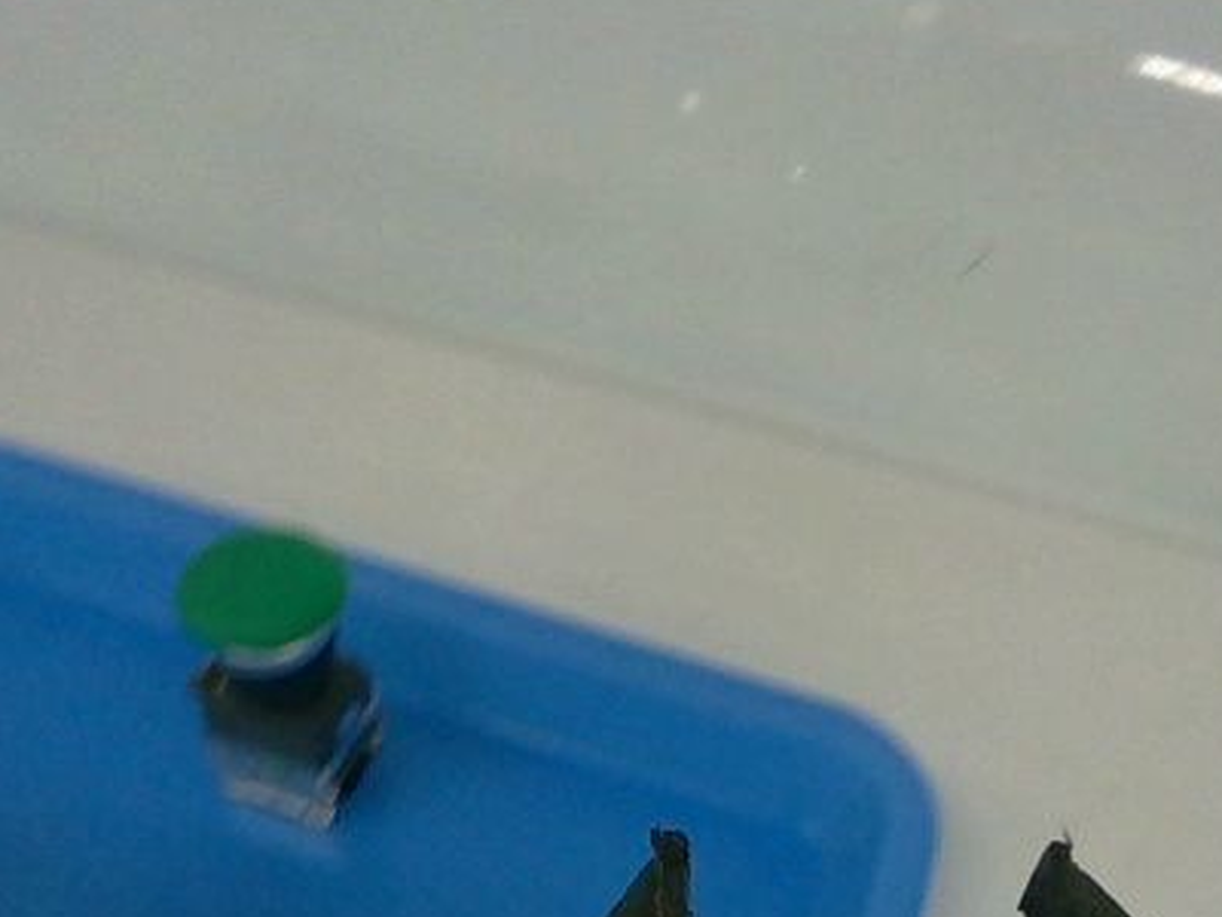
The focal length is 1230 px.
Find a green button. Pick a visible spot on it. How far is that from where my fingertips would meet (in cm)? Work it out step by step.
Where the fingertips would meet: at (854, 908), depth ≈ 10.1 cm
Green button: at (258, 591), depth ≈ 27.9 cm
Ahead = object depth − fingertip depth = 27.9 − 10.1 = 17.8 cm
Right of the fingertips ≈ -11.9 cm
Down from the fingertips ≈ -3.2 cm
Distance = √(ahead² + right² + down²) = √(17.8² + (-11.9)² + (-3.2)²) = 21.6 cm
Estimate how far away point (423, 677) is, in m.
0.35
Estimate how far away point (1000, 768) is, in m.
0.38
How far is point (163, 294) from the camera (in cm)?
48.5
